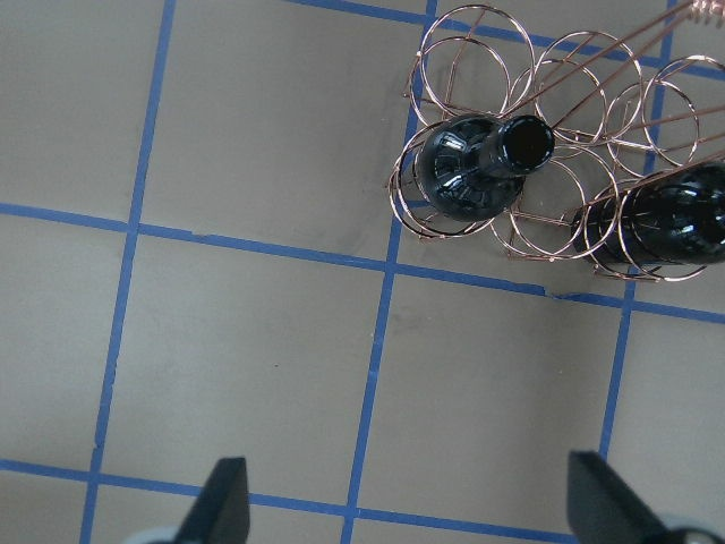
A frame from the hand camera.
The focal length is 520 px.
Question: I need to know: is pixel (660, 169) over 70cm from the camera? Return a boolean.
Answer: false

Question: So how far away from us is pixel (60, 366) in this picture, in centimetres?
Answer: Pixel (60, 366) sits about 49.0cm away.

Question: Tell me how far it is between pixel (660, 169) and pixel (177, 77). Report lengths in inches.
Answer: Somewhere around 18.8in.

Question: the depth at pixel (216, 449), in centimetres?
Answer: 49.9cm from the camera.

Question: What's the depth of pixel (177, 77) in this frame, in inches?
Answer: 19.3in.

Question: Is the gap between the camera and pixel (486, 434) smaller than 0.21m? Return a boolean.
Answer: false

